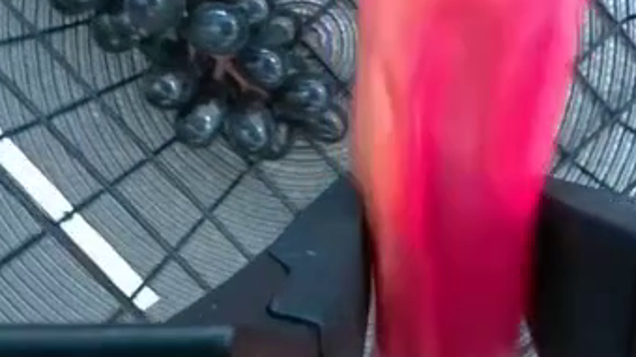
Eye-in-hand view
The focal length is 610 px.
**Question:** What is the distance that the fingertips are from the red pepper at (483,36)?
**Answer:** roughly 4.1 centimetres

